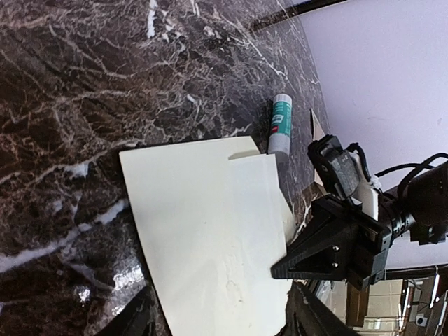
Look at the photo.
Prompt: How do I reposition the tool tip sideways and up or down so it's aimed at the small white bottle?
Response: right: 6.0 centimeters; up: 1.0 centimeters

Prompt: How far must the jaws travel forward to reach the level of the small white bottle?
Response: 16.9 centimeters

